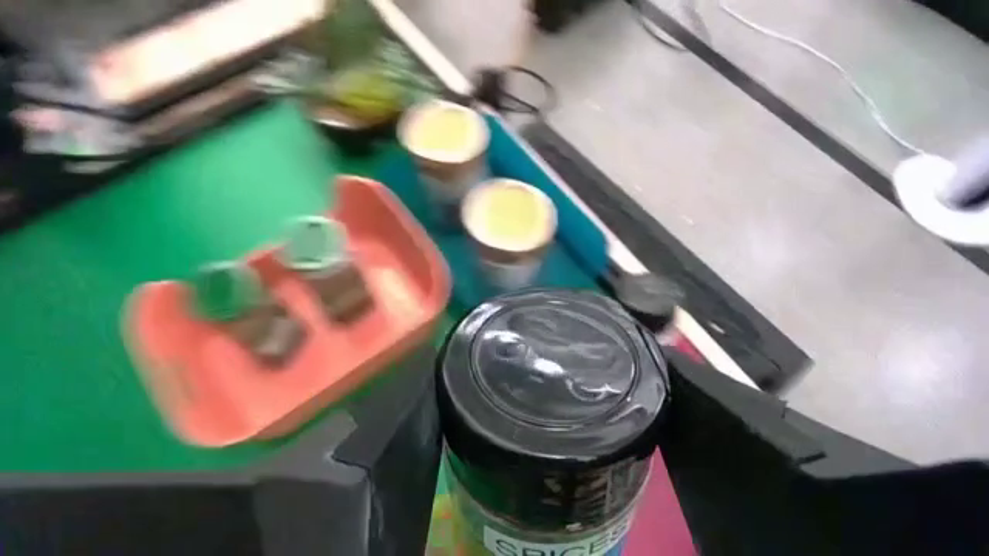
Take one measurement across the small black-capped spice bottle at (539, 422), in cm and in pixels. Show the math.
Actual span ≈ 3.8 cm
Edge pixels: (442, 422), (660, 422)
Span in the image = 660 - 442 = 218 px
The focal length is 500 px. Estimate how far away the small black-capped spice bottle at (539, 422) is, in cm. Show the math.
Distance = focal length * actual span / span in the image = 500 * 3.8 / 218 = 8.7 cm
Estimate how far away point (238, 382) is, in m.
0.41
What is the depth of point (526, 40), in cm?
180.7
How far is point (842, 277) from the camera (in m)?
1.43
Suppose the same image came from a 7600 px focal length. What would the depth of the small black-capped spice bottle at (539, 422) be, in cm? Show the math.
Distance = focal length * actual span / span in the image = 7600 * 3.8 / 218 = 132.5 cm
